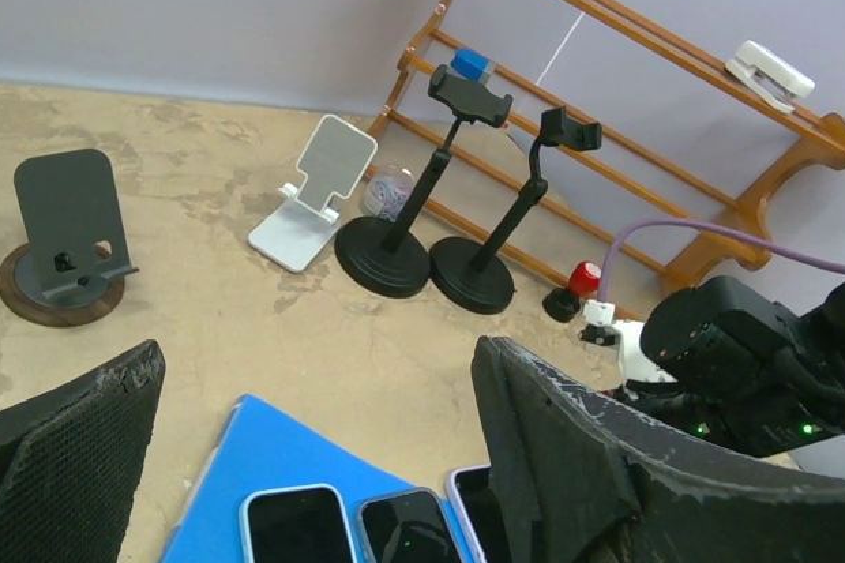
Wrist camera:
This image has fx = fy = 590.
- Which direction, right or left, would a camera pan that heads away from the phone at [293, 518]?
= right
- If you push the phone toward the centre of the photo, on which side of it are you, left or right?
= left
